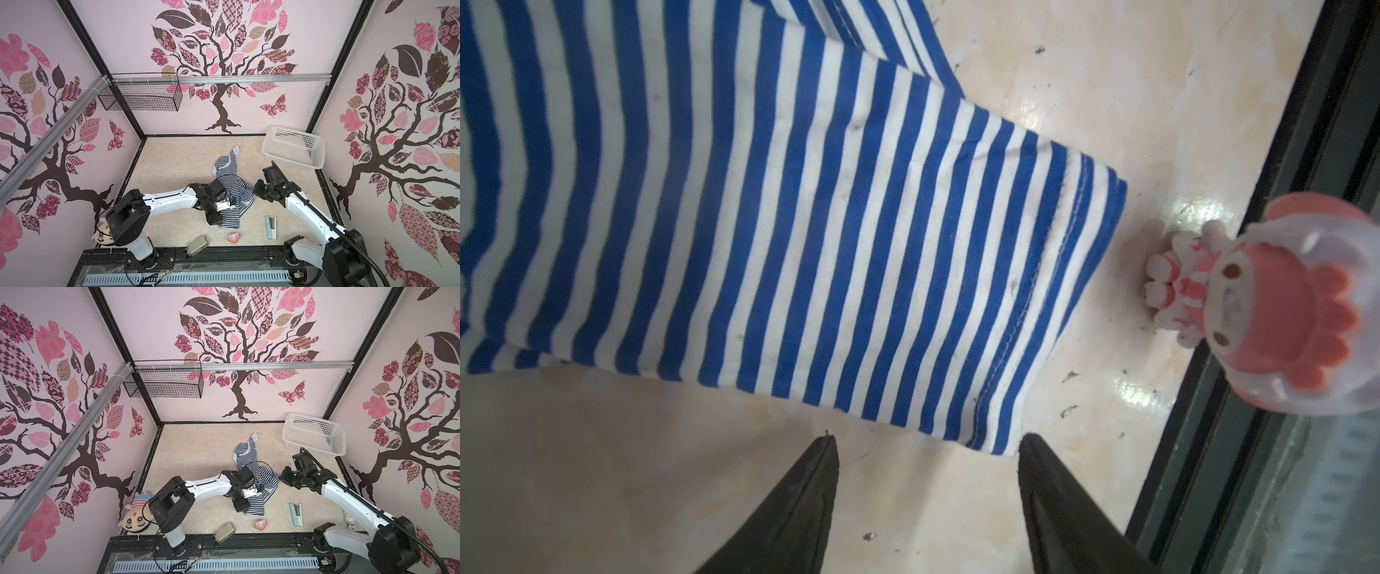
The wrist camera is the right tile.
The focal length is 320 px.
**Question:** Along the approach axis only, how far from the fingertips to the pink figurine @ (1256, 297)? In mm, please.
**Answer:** Measured along the approach axis, the fingertips are short of the pink figurine @ (1256, 297) by 16 mm.

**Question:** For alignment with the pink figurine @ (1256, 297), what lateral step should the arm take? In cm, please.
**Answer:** Lining my fingers up with the pink figurine @ (1256, 297) takes a sideways move of 9 cm to the right.

